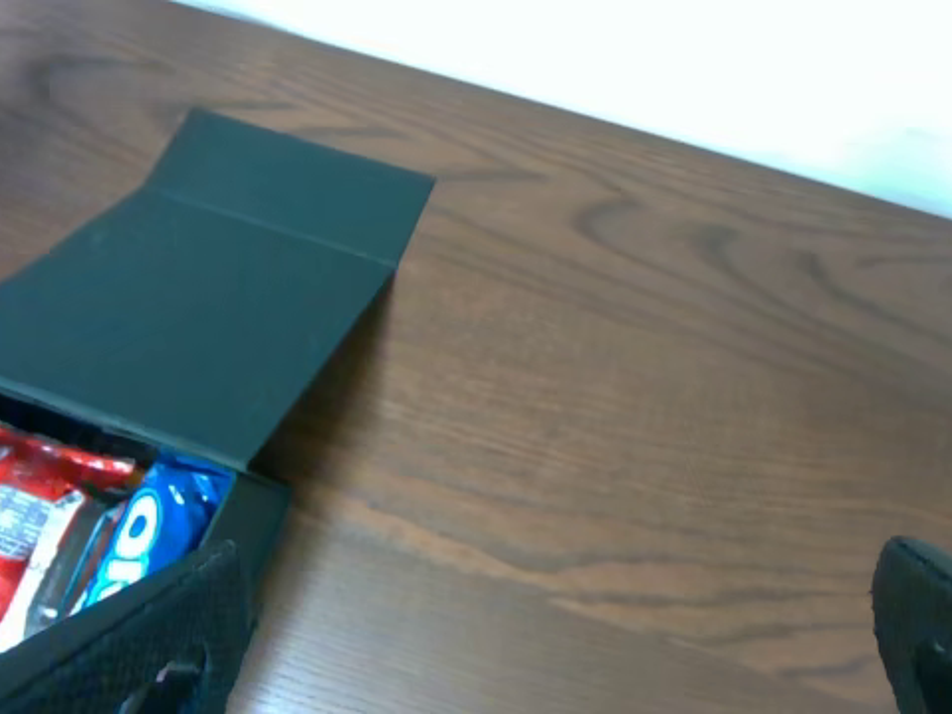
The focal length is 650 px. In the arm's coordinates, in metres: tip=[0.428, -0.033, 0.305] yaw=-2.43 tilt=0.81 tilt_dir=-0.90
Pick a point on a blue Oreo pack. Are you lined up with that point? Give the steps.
Blue Oreo pack: pixel (171, 506)
Where the gripper would land if it went straight down: (529, 603)
Gap right in the picture ~ -0.181 m
Gap up in the picture ~ 0.043 m
Picture right, in the arm's axes = (cos(yaw), sin(yaw)) = (cos(-2.43), sin(-2.43)) = (-0.757, -0.653)
Picture up, in the arm's axes = (-sin(yaw), cos(yaw)) = (0.653, -0.757)
Move = gap right * picture right + gap up * picture up = -0.181 * (-0.757, -0.653) + 0.043 * (0.653, -0.757) = (0.165, 0.086) m
New position = tip + move = (0.428, -0.033) + (0.165, 0.086) = (0.593, 0.053) m
Length of the move = sqrt(0.165**2 + 0.086**2) = 0.186 m
Lined up (within 0.02 m)? 0.186 >= 0.02, so no
